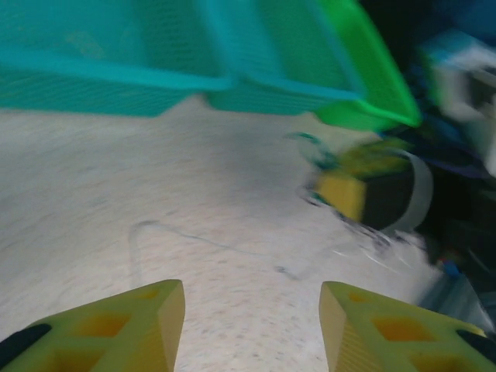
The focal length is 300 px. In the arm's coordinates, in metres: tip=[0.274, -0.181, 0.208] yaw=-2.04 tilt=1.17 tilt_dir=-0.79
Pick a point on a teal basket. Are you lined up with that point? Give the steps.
Teal basket: at (112, 75)
Going straight down, the gripper lands at: (99, 346)
Offset right in the picture ~ -0.059 m, after correcting for the viewing angle (in raw pixels, the point is right of the landing spot)
Offset up in the picture ~ 0.158 m
Picture right, in the arm's axes = (cos(yaw), sin(yaw)) = (cos(-2.04), sin(-2.04)) = (-0.452, -0.892)
Picture up, in the arm's axes = (-sin(yaw), cos(yaw)) = (0.892, -0.452)
Move = offset right * picture right + offset up * picture up = -0.059 * (-0.452, -0.892) + 0.158 * (0.892, -0.452) = (0.168, -0.019) m
New position = tip + move = (0.274, -0.181) + (0.168, -0.019) = (0.442, -0.200) m
Distance to move = sqrt(0.168**2 + (-0.019)**2) = 0.169 m
Lined up (within 0.02 m)? 0.169 >= 0.02, so no
